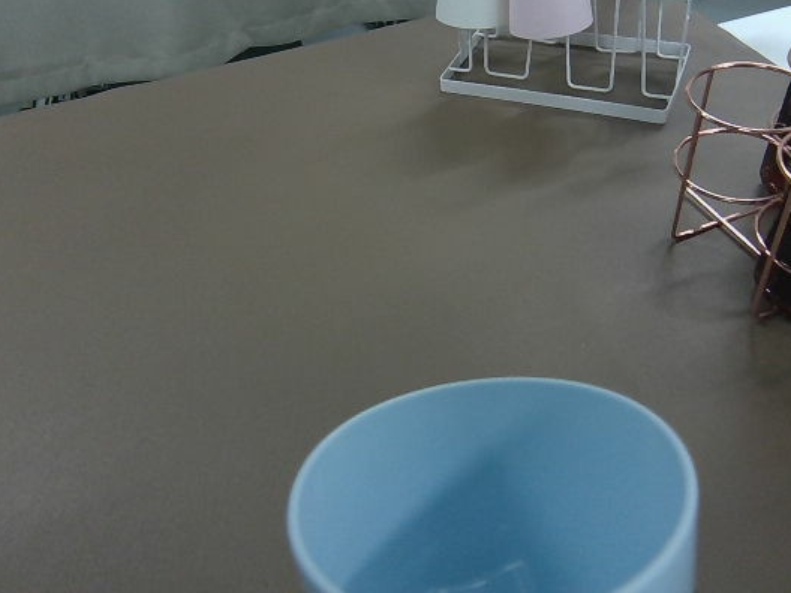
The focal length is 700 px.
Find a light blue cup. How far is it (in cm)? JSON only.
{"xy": [493, 484], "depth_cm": 18.1}
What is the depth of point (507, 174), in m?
0.602
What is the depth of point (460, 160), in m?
0.622
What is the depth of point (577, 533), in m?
0.174
